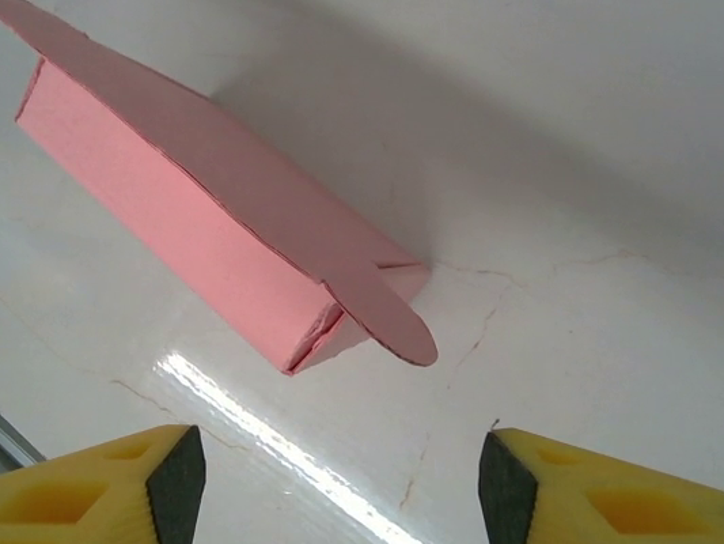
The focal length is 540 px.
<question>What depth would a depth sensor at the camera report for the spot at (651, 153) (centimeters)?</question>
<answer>23.8 cm</answer>
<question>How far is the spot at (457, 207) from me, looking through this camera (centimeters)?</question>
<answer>25.6 cm</answer>
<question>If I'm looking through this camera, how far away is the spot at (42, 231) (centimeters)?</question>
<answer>31.2 cm</answer>
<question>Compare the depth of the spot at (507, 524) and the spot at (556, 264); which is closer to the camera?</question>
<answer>the spot at (507, 524)</answer>
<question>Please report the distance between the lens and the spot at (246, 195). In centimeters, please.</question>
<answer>15.4 cm</answer>
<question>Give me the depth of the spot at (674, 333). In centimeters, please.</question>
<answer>23.2 cm</answer>
